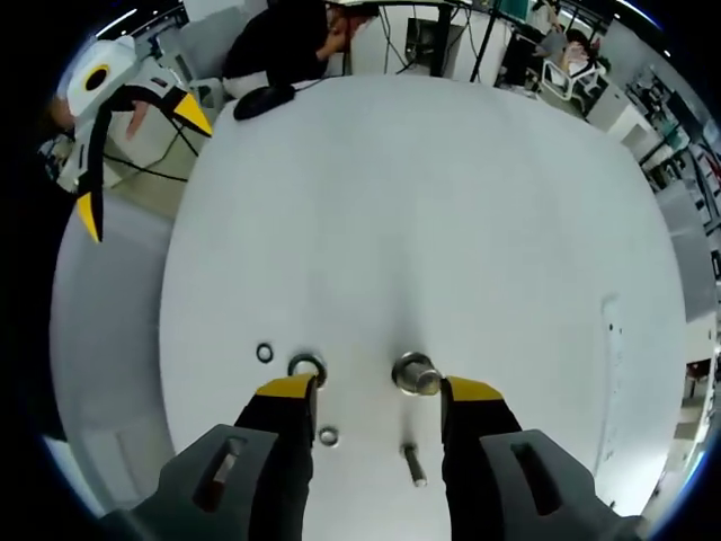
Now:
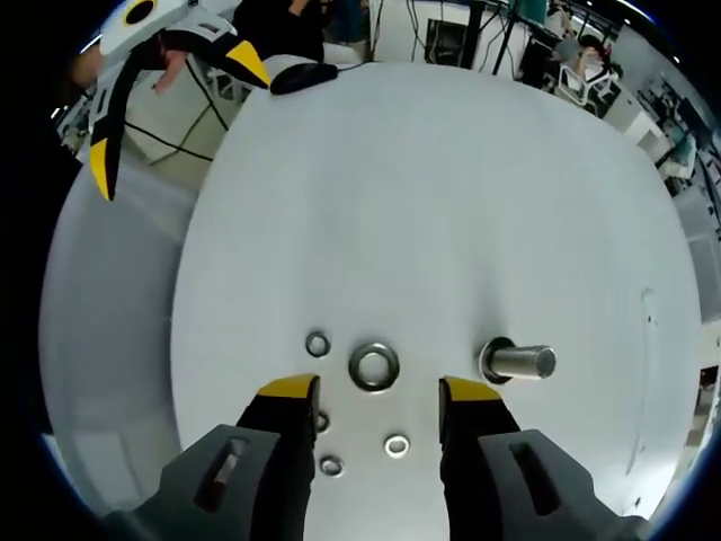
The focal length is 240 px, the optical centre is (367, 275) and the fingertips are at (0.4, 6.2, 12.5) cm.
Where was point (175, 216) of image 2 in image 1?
[155, 243]
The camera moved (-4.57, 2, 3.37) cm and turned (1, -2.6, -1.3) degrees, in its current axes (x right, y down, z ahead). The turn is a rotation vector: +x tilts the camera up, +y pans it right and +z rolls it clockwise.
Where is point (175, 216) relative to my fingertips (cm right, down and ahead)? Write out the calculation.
In image 1: (155, 243)
Lens distortion: too large to triangulate
Estimated depth ≈ 20.0 cm
Right of the camera ≈ -21.8 cm
Down from the camera ≈ -6.7 cm
Offset = (right, down, depth) − fingertips = (-21.8, -6.7, 20.0) − (0.4, 6.2, 12.5) = (-22.2, -12.9, 7.5) cm
Would closing now pinch that exact spot? no
